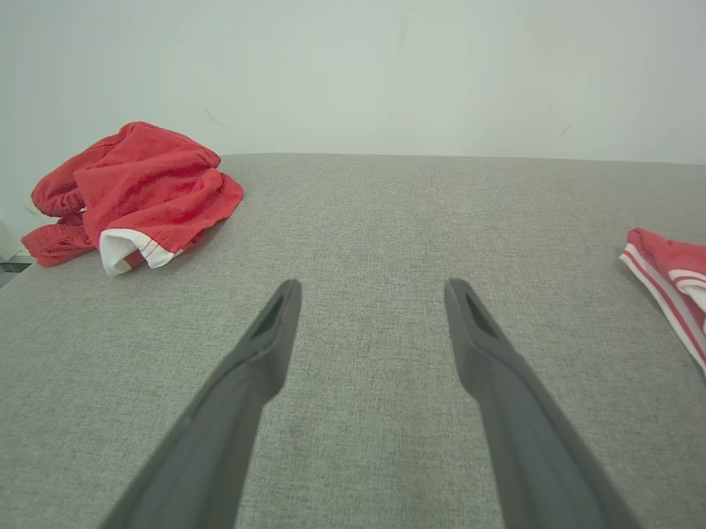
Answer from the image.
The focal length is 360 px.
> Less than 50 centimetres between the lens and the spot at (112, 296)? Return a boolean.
True
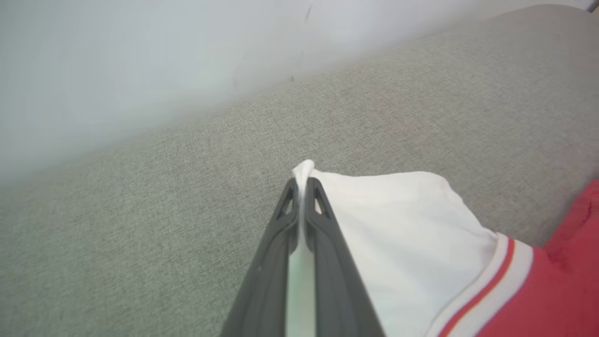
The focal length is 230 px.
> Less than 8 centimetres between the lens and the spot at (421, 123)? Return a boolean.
False
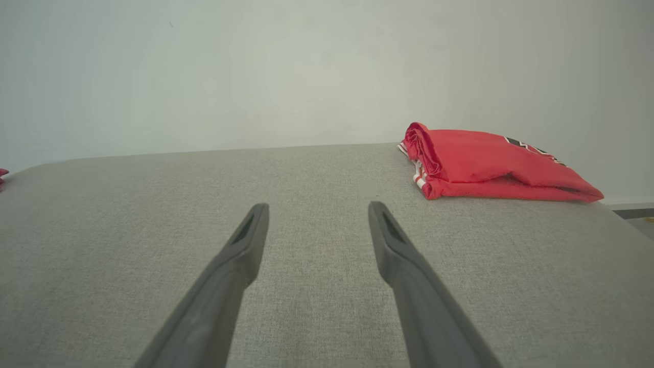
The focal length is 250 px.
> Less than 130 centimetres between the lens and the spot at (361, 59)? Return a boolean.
True
